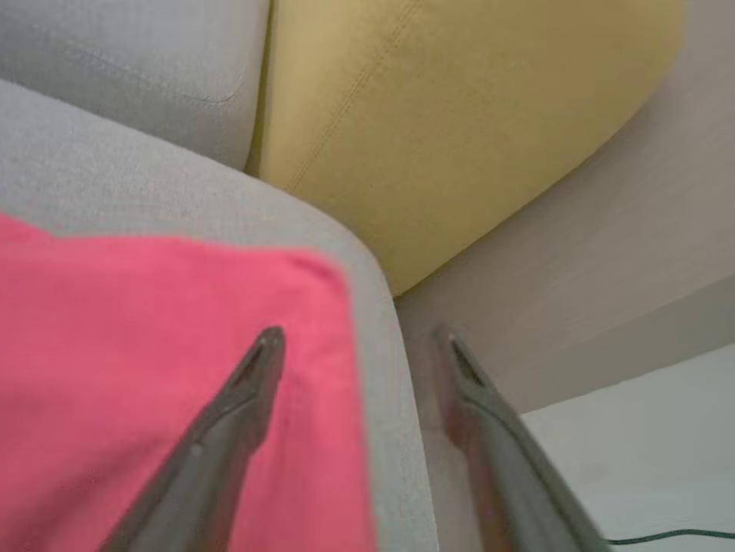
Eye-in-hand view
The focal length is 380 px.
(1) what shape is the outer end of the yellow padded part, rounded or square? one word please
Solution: rounded
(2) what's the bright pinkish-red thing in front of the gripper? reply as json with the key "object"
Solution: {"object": "cloth"}
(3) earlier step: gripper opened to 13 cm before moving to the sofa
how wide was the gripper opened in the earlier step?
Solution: 13 cm
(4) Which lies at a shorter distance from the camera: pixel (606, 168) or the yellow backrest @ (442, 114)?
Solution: The yellow backrest @ (442, 114).
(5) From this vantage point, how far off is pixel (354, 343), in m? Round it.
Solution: 0.30 m.
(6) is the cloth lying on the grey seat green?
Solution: no, it's pinkish red
